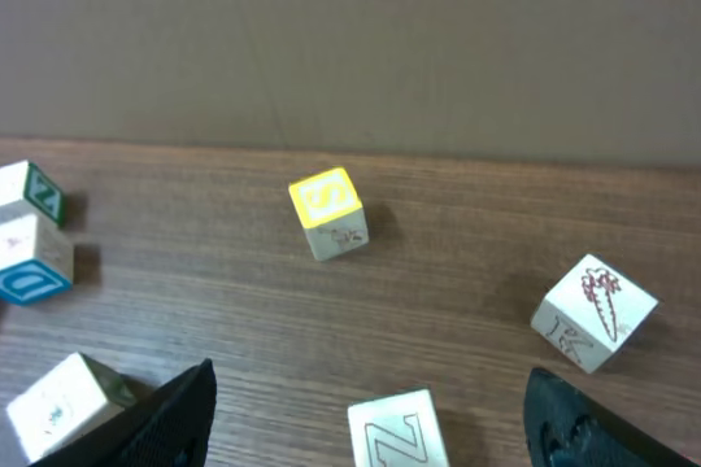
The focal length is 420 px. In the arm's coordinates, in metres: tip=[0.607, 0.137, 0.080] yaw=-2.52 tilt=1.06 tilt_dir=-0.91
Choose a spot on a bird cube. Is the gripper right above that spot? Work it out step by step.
Bird cube: at (595, 306)
Where the gripper would land: (382, 436)
Gap right in the picture ≈ 0.082 m
Gap up in the picture ≈ 0.044 m
Picture right, in the arm's axes = (cos(yaw), sin(yaw)) = (cos(-2.52), sin(-2.52)) = (-0.813, -0.582)
Picture up, in the arm's axes = (-sin(yaw), cos(yaw)) = (0.582, -0.813)
Move = gap right × picture right + gap up × picture up = 0.082 × (-0.813, -0.582) + 0.044 × (0.582, -0.813) = (-0.041, -0.083) m
Goal = tip + move = (0.607, 0.137) + (-0.041, -0.083) = (0.566, 0.054) m
Distance to move = √((-0.041)² + (-0.083)²) = 0.093 m
Lined up (within 0.02 m)? 0.093 ≥ 0.02, so no
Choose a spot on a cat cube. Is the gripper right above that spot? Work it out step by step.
Cat cube: at (24, 257)
Where the gripper would land: (382, 436)
Gap right in the picture ≈ -0.172 m
Gap up in the picture ≈ 0.080 m
Picture right, in the arm's axes = (cos(yaw), sin(yaw)) = (cos(-2.52), sin(-2.52)) = (-0.813, -0.582)
Picture up, in the arm's axes = (-sin(yaw), cos(yaw)) = (0.582, -0.813)
Move = gap right × picture right + gap up × picture up = -0.172 × (-0.813, -0.582) + 0.080 × (0.582, -0.813) = (0.186, 0.035) m
Goal = tip + move = (0.607, 0.137) + (0.186, 0.035) = (0.793, 0.172) m
Distance to move = √(0.186² + 0.035²) = 0.189 m
Lined up (within 0.02 m)? 0.189 ≥ 0.02, so no
